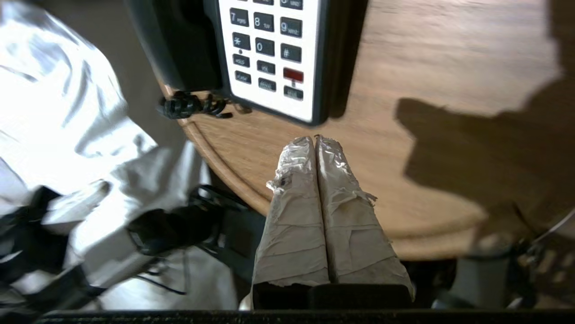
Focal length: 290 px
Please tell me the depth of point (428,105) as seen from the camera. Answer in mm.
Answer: approximately 180 millimetres
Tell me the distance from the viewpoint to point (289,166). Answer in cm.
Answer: approximately 10.7 centimetres
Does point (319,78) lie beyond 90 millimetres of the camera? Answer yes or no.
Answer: yes
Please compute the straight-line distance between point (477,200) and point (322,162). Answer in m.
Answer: approximately 0.142 metres
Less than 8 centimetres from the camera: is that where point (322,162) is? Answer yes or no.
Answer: no
